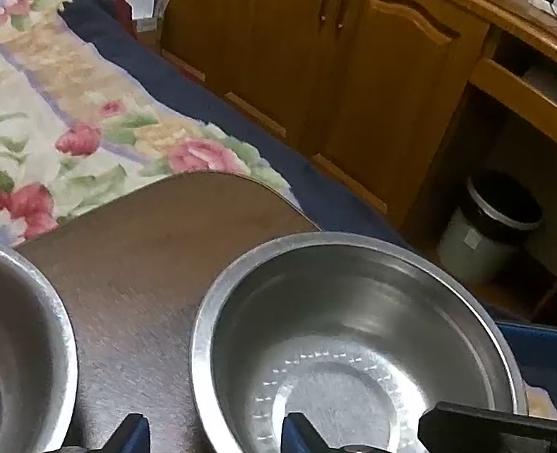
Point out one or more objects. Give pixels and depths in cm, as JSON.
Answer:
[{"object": "dark wooden table", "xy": [145, 268], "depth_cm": 23.1}, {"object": "larger bowl", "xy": [356, 374], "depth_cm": 20.9}, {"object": "waste bin", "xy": [490, 225], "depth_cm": 128.9}]

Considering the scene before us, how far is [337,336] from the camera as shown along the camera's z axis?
0.706 feet

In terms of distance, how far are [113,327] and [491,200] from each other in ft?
4.36

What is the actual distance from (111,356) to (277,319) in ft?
0.22

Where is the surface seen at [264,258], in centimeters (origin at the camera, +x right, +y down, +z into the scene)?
(-0.5, 1.2, 19.4)

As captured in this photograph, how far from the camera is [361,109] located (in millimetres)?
1282

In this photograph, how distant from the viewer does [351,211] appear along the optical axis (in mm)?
756

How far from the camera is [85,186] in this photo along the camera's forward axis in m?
0.65

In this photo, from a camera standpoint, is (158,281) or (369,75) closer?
(158,281)

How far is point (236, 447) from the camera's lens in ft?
0.46

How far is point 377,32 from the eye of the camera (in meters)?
1.16

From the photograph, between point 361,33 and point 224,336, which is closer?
point 224,336

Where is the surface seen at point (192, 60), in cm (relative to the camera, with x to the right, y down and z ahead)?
(-27.4, -56.0, 168.8)

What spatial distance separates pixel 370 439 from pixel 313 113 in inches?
50.00

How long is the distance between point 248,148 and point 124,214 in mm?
544

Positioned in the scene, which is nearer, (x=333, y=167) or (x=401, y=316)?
(x=401, y=316)

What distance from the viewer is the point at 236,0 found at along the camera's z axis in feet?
4.70

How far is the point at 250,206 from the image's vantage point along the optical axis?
276mm
